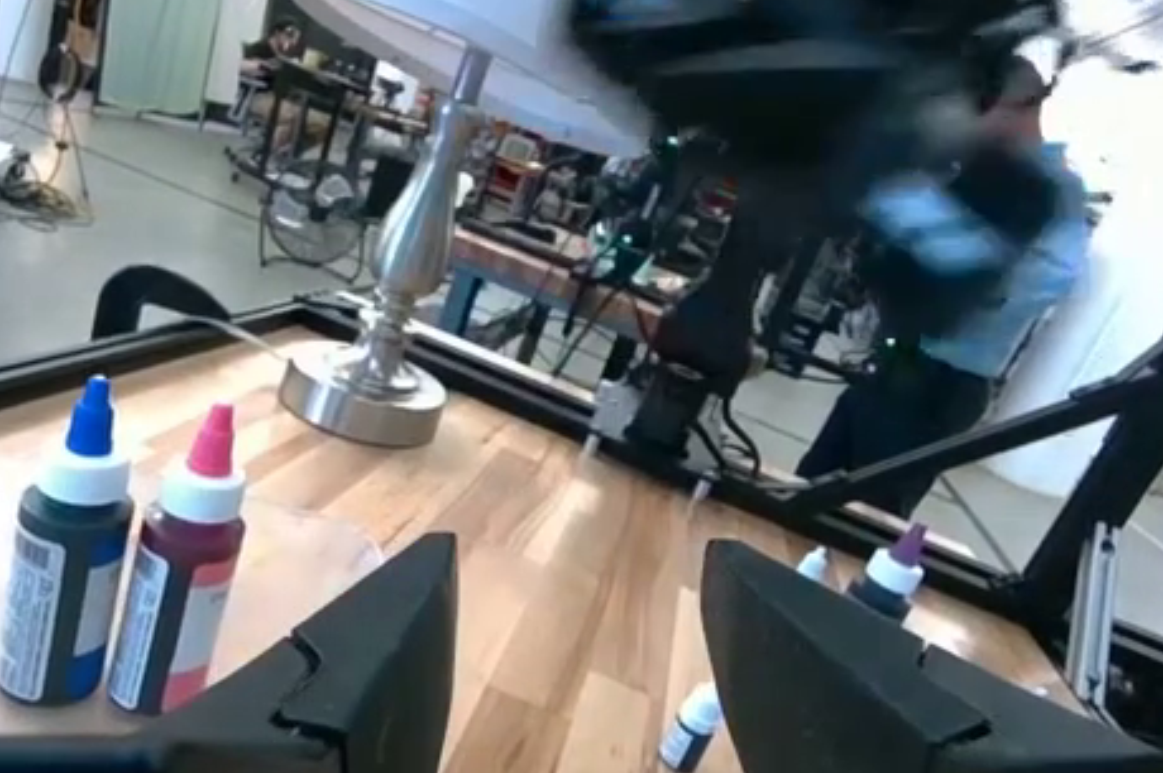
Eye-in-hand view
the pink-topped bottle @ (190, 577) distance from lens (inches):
10.9
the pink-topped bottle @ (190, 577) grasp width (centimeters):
3.3
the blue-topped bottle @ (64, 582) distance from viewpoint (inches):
10.4
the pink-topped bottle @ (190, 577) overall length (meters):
0.116
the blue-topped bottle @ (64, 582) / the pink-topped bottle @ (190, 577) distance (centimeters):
3.8
